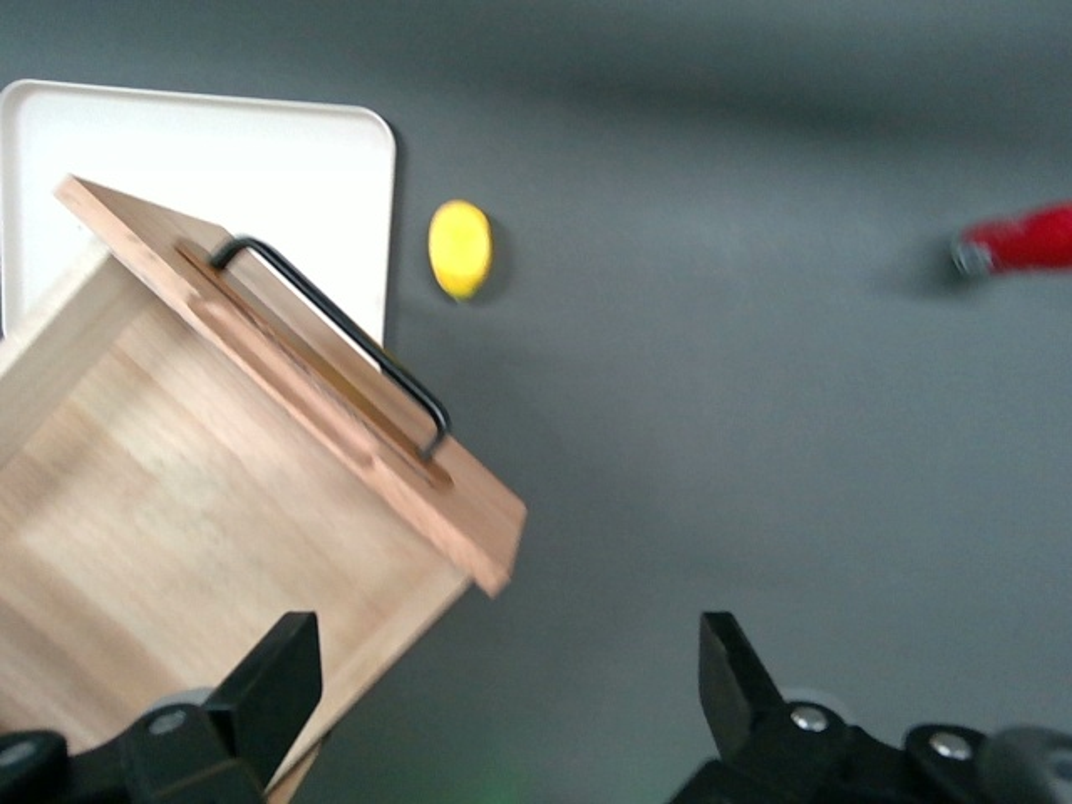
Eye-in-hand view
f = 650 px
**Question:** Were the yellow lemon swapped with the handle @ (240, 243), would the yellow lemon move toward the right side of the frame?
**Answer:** no

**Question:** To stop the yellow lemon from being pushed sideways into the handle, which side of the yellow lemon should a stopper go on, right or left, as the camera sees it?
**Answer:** left

